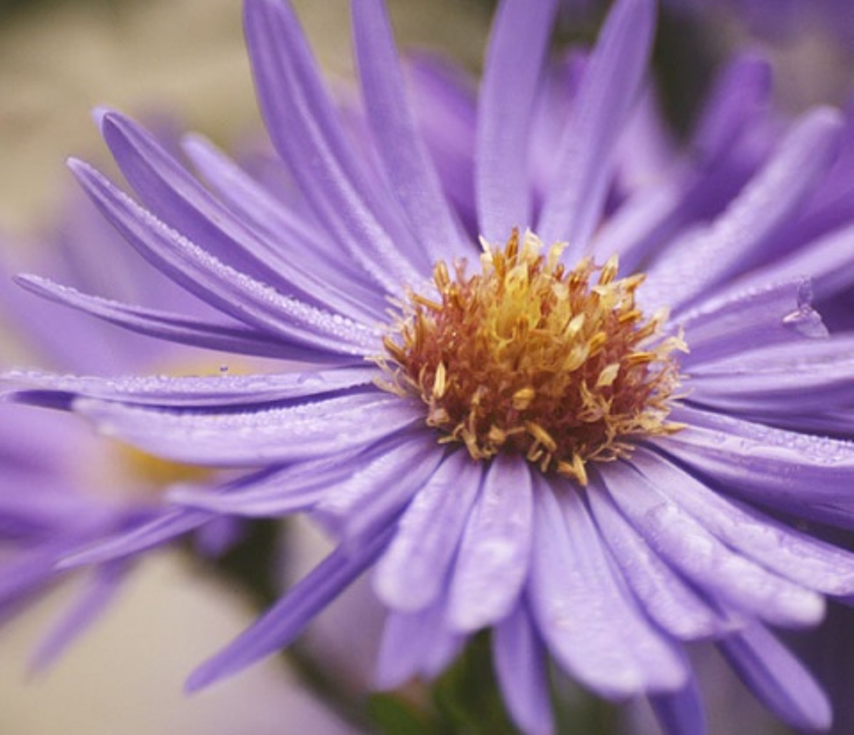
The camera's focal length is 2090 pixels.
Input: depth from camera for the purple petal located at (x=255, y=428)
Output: about 74mm
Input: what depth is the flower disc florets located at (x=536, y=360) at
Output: about 86mm
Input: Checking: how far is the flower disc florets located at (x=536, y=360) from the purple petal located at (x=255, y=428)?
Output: about 16mm
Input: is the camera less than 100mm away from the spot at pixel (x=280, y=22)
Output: yes
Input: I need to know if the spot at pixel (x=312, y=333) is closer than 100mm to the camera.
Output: yes
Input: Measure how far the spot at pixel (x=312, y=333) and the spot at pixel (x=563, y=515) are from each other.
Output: about 12mm
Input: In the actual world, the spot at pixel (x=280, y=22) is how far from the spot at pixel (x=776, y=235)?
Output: about 23mm
